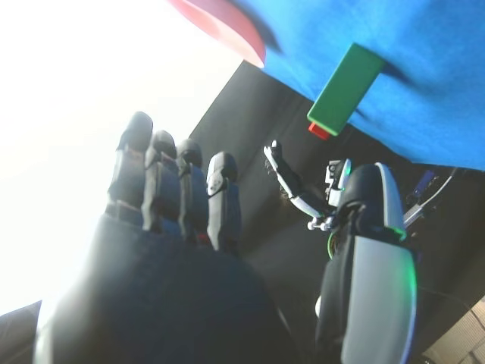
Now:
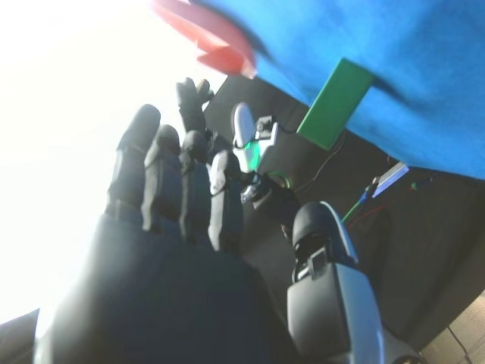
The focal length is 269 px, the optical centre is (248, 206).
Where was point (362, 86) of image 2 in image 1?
[371, 73]
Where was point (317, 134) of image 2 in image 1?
[327, 118]
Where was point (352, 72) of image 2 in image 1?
[361, 57]
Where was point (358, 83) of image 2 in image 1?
[367, 67]
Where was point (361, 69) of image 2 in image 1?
[371, 54]
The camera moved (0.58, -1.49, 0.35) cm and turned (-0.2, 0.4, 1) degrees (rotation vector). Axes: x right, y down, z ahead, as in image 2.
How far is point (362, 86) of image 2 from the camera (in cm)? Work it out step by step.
In image 1: (371, 73)
Lens distortion: too large to triangulate
Depth ≈ 17.5 cm
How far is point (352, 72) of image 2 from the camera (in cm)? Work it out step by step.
In image 1: (361, 57)
Lens distortion: too large to triangulate
Depth ≈ 17.3 cm
